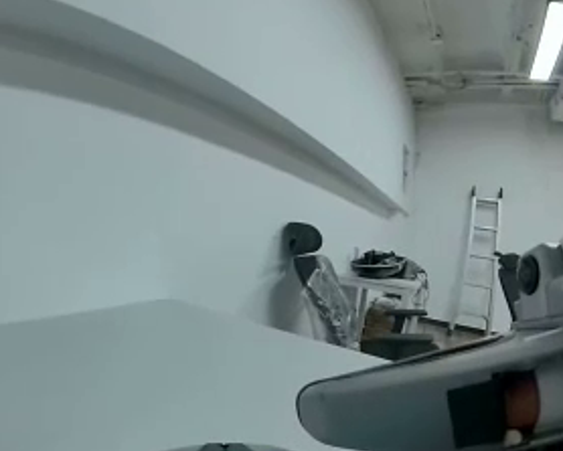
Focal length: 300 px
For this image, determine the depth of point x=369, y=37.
8.2 feet
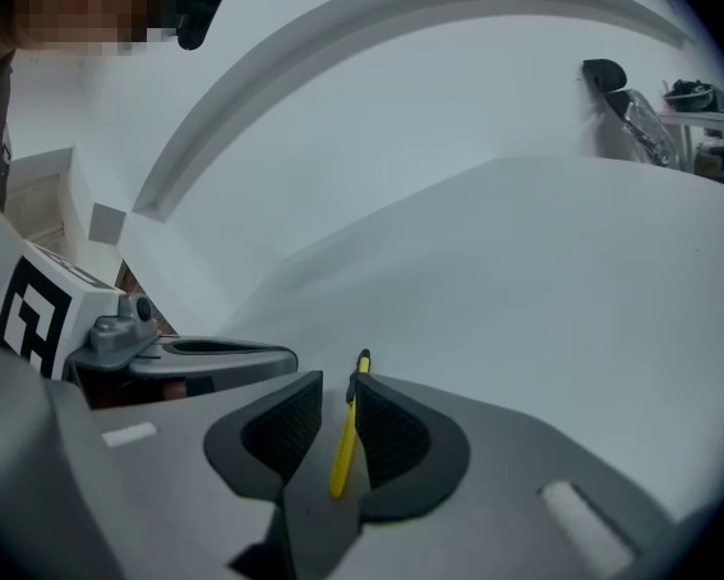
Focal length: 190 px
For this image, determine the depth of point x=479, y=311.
0.5 feet
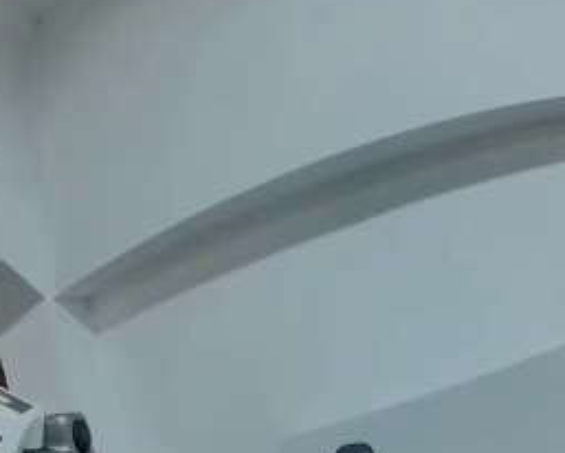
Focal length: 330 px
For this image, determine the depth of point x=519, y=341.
2.6 feet
